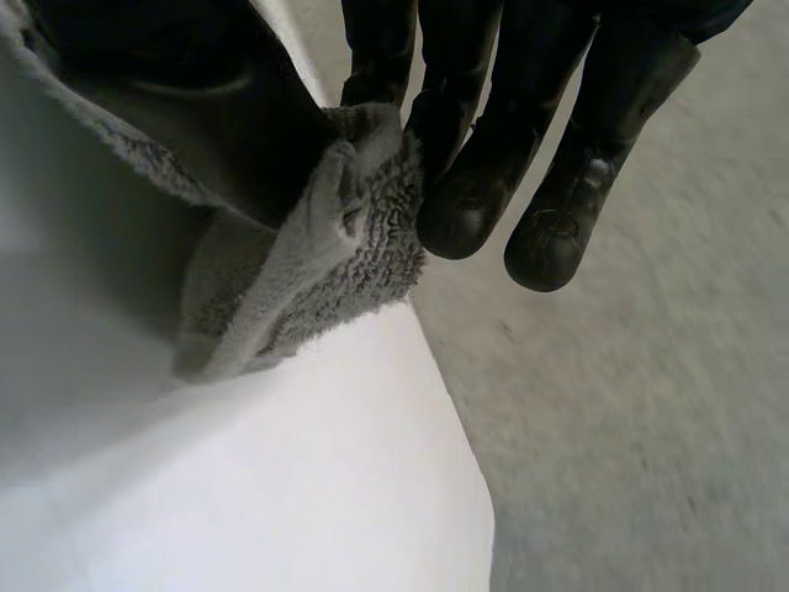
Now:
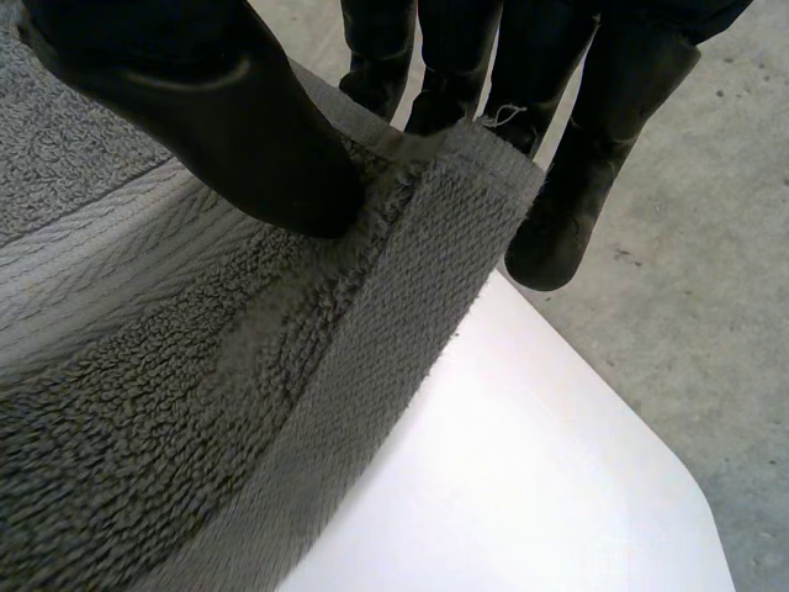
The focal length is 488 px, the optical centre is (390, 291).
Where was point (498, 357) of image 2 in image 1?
[395, 373]
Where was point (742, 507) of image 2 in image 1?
[515, 532]
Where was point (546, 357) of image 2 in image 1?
[425, 383]
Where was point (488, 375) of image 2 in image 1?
[386, 384]
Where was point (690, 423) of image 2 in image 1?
[504, 464]
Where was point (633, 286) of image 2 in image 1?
[502, 353]
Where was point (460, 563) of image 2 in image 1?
[344, 494]
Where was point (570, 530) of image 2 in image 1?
[406, 502]
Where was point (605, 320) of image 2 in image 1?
[475, 370]
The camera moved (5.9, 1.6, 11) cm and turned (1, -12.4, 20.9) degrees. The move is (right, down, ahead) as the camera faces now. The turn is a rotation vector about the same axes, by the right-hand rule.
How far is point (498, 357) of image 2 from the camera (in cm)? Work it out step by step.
Match in image 1: (395, 373)
Lens distortion: small
With the camera's turn undone = (395, 373) rotated by (-1, 12.4, -20.9) degrees = (532, 357)
Shift in x = 532 - 498 = 34 px
Pixels from centre = 532 - 390 = 142 px
Depth = (focal length * move right - pixels from centre * move ahead) / shift = (488 * 5.9 - 142 * 11) / 34 = (2879.2 - 1562) / 34 = 1317.2 / 34 = 38.7 cm
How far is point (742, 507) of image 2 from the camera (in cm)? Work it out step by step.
Match in image 1: (515, 532)
Lens distortion: small
With the camera's turn undone = (515, 532) rotated by (-1, 12.4, -20.9) degrees = (728, 481)
Shift in y = 481 - 507 = -26 px
Pixels from centre = 481 - 291 = 190 px
Depth = (focal length * move down - pixels from centre * move ahead) / shift = (488 * 1.6 - 190 * 11) / (-26) = (780.8 - 2090) / (-26) = -1309.2 / (-26) = 50.4 cm
